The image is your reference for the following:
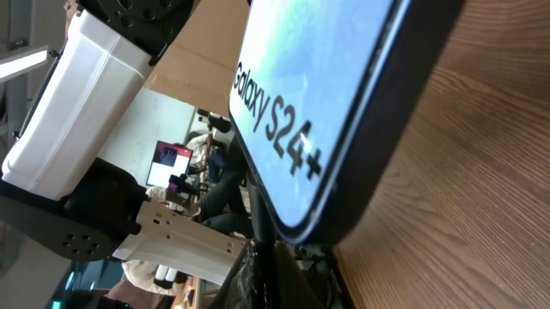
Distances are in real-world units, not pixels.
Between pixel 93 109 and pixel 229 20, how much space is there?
0.641 meters

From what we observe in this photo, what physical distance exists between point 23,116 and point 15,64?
85.3 centimetres

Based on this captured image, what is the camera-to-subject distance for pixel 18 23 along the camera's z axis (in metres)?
2.672

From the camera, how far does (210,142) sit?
3.508 meters

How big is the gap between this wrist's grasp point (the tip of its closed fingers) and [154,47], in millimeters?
177

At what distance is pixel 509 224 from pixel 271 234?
312 mm

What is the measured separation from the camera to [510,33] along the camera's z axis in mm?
332

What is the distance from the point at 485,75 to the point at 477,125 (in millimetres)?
66

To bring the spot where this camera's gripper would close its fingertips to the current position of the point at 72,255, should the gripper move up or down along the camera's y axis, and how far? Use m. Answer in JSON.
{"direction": "down", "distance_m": 0.073}

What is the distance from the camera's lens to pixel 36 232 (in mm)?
269

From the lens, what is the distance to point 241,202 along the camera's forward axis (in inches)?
79.75

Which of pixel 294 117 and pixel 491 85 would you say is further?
pixel 491 85

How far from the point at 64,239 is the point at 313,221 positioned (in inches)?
13.12

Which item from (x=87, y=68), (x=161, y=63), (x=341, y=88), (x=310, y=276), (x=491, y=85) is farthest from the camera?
(x=161, y=63)

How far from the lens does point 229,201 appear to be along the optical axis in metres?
1.992

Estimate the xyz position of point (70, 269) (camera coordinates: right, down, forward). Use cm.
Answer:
(-268.3, 155.7, 366.9)

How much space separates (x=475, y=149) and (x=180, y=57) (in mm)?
713

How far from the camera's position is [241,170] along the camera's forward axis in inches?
137.78

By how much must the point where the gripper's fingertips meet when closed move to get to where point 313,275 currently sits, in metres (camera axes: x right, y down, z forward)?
(0.069, 0.174, 0.376)

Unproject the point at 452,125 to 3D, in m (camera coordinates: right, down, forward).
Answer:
(0.241, -0.037, 0.370)

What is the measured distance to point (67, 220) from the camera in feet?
0.872

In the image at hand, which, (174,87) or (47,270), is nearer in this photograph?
(174,87)

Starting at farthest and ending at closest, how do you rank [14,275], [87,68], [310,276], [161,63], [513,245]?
1. [14,275]
2. [161,63]
3. [310,276]
4. [513,245]
5. [87,68]

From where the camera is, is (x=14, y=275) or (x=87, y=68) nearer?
(x=87, y=68)

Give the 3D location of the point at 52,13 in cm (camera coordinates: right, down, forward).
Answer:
(-224.5, -143.0, 282.0)

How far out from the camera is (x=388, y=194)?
1.444 feet

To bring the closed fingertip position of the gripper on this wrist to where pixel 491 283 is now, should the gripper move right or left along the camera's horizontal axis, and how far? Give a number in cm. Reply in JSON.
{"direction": "right", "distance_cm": 22.0}
